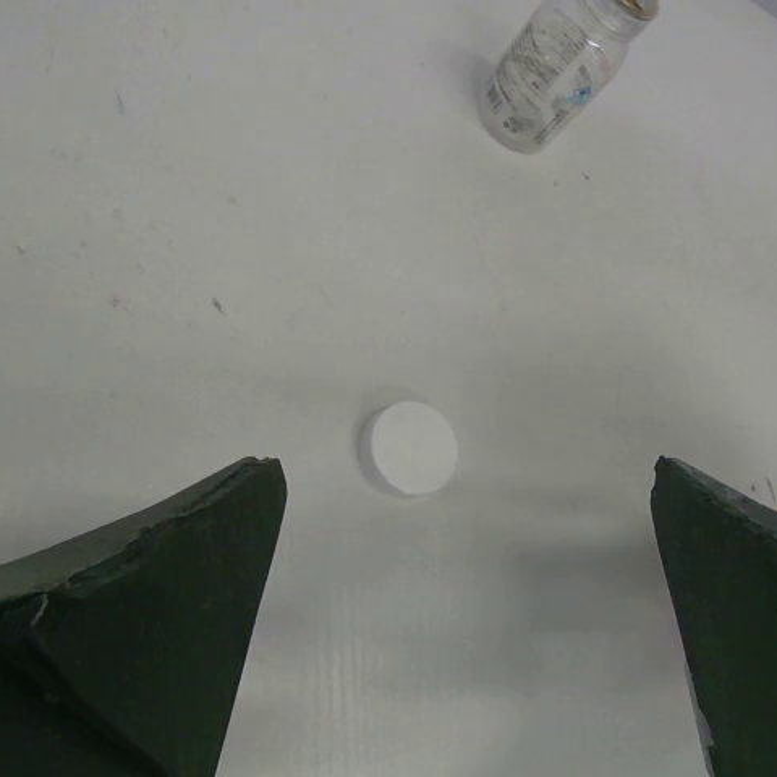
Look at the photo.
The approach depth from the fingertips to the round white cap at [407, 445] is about 6.4 centimetres.
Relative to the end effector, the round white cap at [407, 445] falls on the left.
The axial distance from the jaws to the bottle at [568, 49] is 23.5 centimetres.
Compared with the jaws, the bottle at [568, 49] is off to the right.
